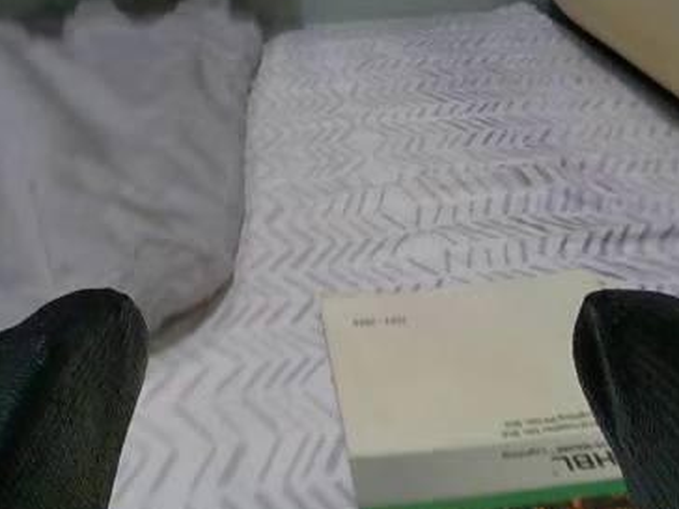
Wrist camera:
the book seen at (493, 455)/pixel (536, 166) farther from lens: pixel (536, 166)
range pixel (655, 131) to the book seen at (493, 455) (cm): 45
spatial distance pixel (536, 166) to pixel (476, 258) (cm): 16
more distant: pixel (476, 258) or pixel (6, 75): pixel (6, 75)
distance from camera to pixel (655, 131) (cm): 74
depth at pixel (127, 157) (cm): 66
measured depth of pixel (6, 435) (cm): 6
measured distance pixel (6, 435) to pixel (625, 398) (cm): 7
